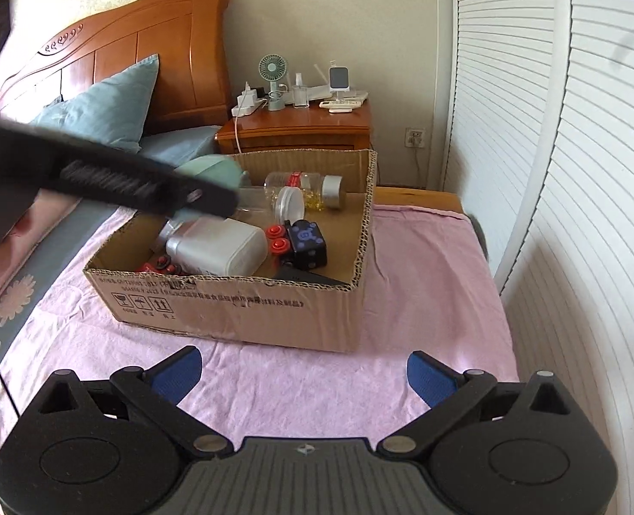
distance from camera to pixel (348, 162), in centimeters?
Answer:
~40 cm
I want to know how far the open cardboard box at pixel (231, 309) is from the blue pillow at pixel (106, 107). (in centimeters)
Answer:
~107 cm
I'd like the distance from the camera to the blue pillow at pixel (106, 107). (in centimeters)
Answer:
~85 cm
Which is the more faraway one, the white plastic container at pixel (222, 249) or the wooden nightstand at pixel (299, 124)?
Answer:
the wooden nightstand
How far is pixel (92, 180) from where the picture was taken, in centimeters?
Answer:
~8 cm
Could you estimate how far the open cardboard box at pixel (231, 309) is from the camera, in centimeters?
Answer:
~23 cm
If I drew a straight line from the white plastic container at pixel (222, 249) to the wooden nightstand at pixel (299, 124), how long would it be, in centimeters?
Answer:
~73 cm
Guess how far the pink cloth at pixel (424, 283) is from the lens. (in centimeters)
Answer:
~30 cm
